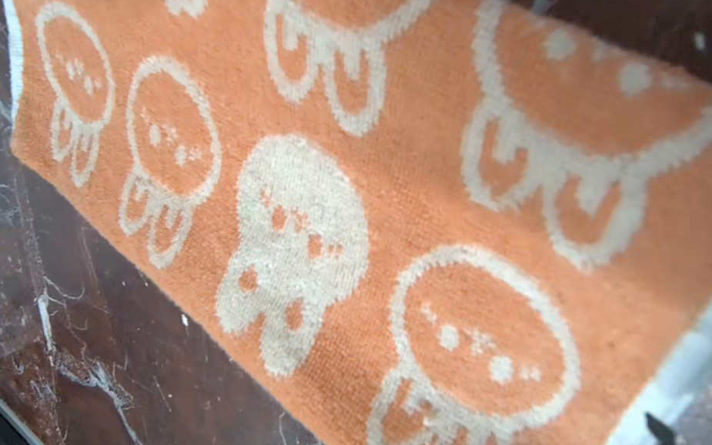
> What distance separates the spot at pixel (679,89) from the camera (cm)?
9.2 centimeters.
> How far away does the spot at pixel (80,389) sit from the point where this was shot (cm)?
31.8 centimeters.
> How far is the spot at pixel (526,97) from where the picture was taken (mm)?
103 millimeters.
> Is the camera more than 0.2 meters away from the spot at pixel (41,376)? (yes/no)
Yes.
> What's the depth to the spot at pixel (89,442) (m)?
0.332 meters.
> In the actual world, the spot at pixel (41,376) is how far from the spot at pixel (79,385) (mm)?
50 millimeters.
